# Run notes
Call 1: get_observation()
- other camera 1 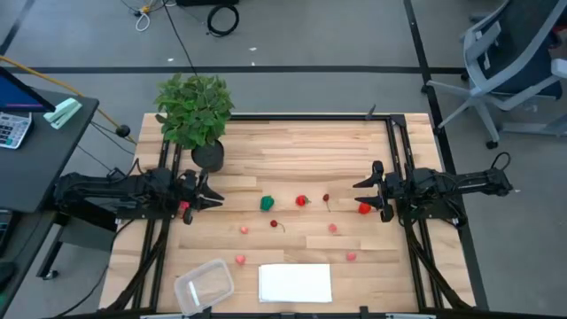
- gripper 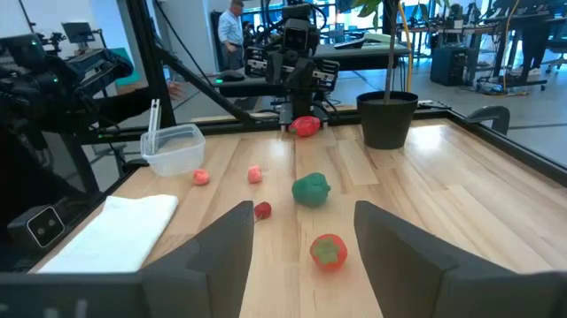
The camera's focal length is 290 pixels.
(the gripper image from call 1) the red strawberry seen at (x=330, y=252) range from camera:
11.8 in.
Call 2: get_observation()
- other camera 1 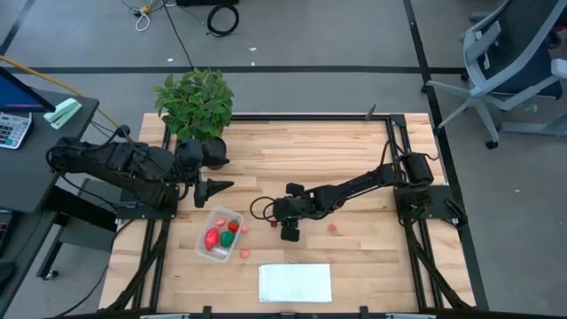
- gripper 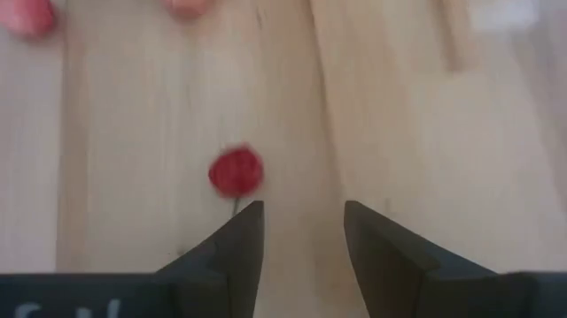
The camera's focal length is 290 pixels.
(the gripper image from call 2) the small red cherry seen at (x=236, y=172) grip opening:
1.0 in.
